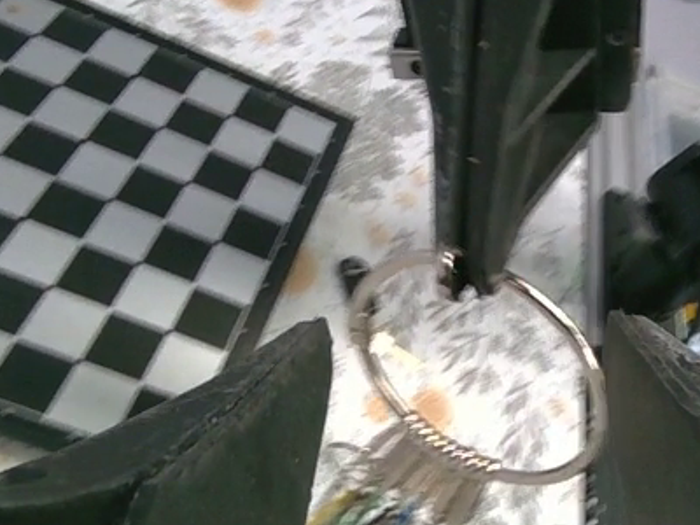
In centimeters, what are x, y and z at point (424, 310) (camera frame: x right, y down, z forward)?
(5.6, 3.5, 54.9)

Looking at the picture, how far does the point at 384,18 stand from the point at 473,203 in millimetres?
585

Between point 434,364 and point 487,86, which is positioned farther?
point 434,364

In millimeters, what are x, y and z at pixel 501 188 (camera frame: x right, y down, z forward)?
(37, -18, 178)

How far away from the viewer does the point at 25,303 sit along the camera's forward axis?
1.516ft

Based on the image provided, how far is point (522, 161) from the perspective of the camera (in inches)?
7.64

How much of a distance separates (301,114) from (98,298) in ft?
0.697

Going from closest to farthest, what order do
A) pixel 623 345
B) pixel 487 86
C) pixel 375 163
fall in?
pixel 623 345
pixel 487 86
pixel 375 163

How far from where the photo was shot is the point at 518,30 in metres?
0.170

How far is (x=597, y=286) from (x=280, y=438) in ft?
1.749

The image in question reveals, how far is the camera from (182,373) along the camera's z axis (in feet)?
1.512

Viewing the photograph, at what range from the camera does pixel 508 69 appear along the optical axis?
0.171 metres

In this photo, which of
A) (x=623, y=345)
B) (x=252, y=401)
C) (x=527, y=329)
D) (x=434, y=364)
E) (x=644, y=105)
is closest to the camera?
(x=252, y=401)

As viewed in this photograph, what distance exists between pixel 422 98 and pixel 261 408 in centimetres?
59.5

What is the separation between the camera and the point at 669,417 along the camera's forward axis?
94 millimetres

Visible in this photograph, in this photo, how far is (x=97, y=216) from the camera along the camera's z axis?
1.647 feet

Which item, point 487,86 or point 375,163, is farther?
point 375,163

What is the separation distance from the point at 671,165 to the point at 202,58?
14.32 inches

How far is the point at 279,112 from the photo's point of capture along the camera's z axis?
1.933ft

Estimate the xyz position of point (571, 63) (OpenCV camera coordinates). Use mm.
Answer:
(61, -54, 197)

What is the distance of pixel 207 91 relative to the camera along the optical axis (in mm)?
582

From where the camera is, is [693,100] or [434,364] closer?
[434,364]

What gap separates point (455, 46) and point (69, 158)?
400 millimetres
